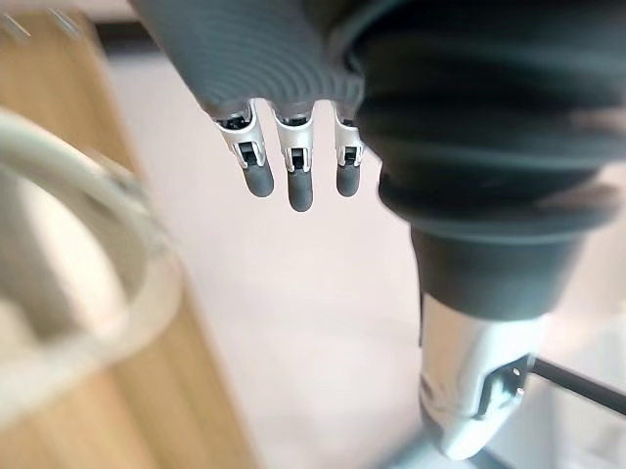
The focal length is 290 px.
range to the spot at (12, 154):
13.1 cm
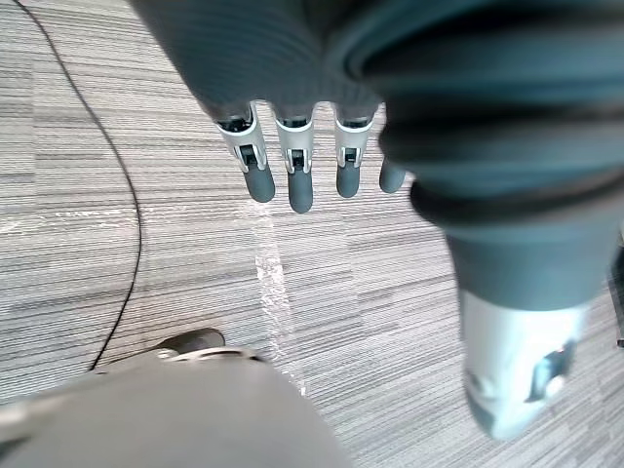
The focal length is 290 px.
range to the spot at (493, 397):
7.7 cm
